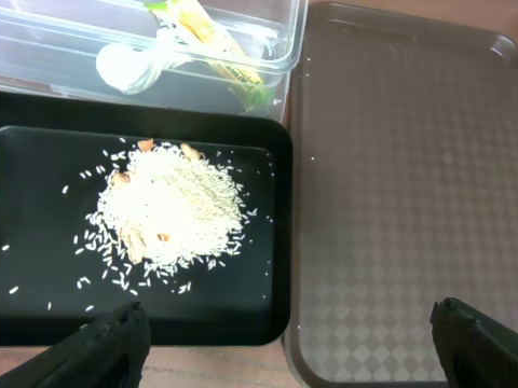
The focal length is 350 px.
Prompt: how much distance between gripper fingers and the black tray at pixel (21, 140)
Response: Roughly 32.2 cm.

